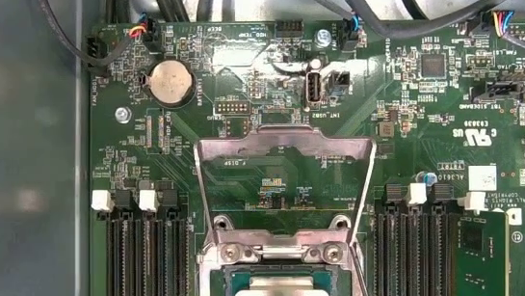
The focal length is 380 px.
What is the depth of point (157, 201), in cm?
16.6
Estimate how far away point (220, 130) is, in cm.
17.9
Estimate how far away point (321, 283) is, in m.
0.171
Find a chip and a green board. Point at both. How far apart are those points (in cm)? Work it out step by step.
Chip: at (432, 61), depth ≈ 17.8 cm
Green board: at (416, 94), depth ≈ 17.8 cm
Offset in the image plane ≈ 1.7 cm
Depth offset = 17.8 - 17.8 = 0.0 cm
Total distance = sqrt(offset in the image plane^2 + depth offset^2) = sqrt(1.7^2 + 0.0^2) = 1.7 cm
